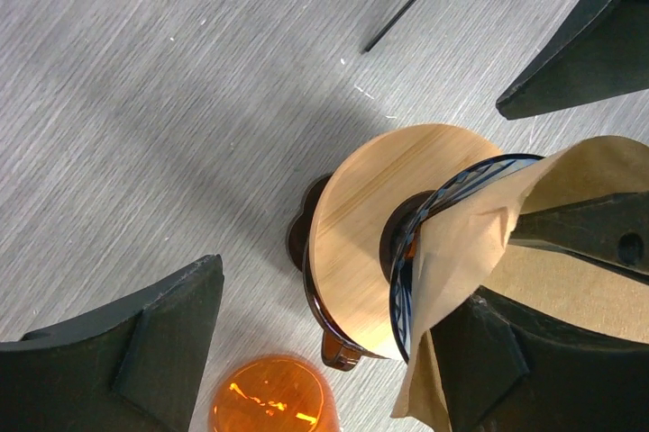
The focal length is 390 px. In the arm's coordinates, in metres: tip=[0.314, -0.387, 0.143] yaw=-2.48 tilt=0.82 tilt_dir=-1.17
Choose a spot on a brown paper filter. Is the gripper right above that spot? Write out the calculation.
Brown paper filter: at (587, 296)
Going straight down, the gripper lands at: (305, 251)
Error right in the image ~ 0.100 m
Error up in the image ~ -0.013 m
Image right, in the arm's axes = (cos(yaw), sin(yaw)) = (cos(-2.48), sin(-2.48)) = (-0.789, -0.614)
Image up, in the arm's axes = (-sin(yaw), cos(yaw)) = (0.614, -0.789)
Move = error right * image right + error up * image up = 0.100 * (-0.789, -0.614) + (-0.013) * (0.614, -0.789) = (-0.087, -0.051) m
Goal = tip + move = (0.314, -0.387) + (-0.087, -0.051) = (0.227, -0.438) m
Length of the move = sqrt((-0.087)**2 + (-0.051)**2) = 0.101 m
Lined up (within 0.02 m)? 0.101 >= 0.02, so no
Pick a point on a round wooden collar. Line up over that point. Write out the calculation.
Round wooden collar: at (403, 164)
Going straight down, the gripper lands at: (305, 251)
Error right in the image ~ 0.046 m
Error up in the image ~ 0.040 m
Image right, in the arm's axes = (cos(yaw), sin(yaw)) = (cos(-2.48), sin(-2.48)) = (-0.789, -0.614)
Image up, in the arm's axes = (-sin(yaw), cos(yaw)) = (0.614, -0.789)
Move = error right * image right + error up * image up = 0.046 * (-0.789, -0.614) + 0.040 * (0.614, -0.789) = (-0.012, -0.060) m
Goal = tip + move = (0.314, -0.387) + (-0.012, -0.060) = (0.302, -0.447) m
Length of the move = sqrt((-0.012)**2 + (-0.060)**2) = 0.061 m
Lined up already (within 0.02 m)? 0.061 >= 0.02, so no
